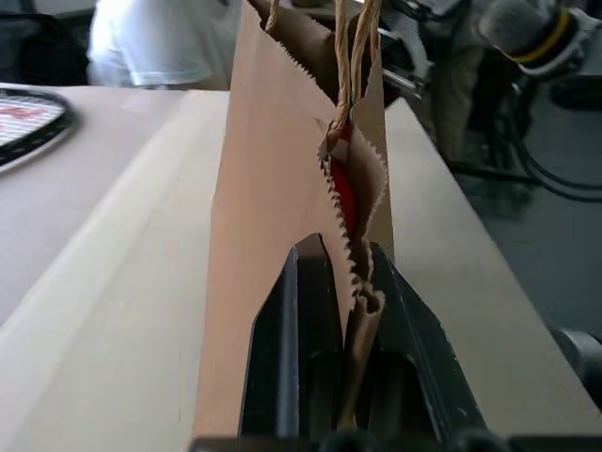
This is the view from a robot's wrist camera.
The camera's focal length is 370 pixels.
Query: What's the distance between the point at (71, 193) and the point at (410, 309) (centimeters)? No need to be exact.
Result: 37 centimetres
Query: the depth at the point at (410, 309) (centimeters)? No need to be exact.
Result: 7 centimetres
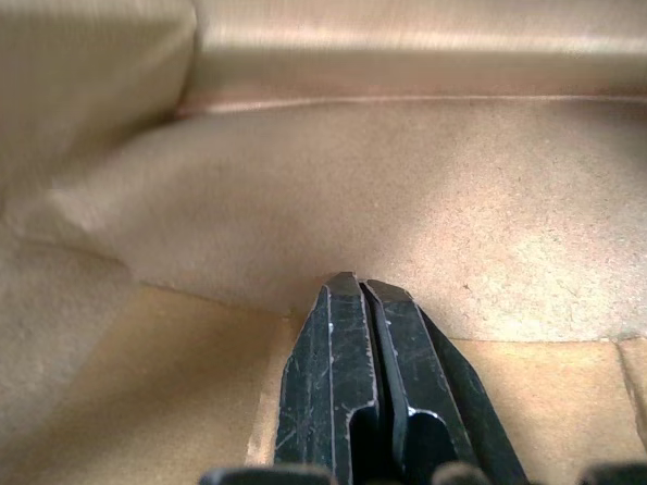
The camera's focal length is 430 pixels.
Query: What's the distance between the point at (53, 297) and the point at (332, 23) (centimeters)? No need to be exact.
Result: 9 centimetres
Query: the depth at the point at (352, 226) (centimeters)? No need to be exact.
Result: 11 centimetres
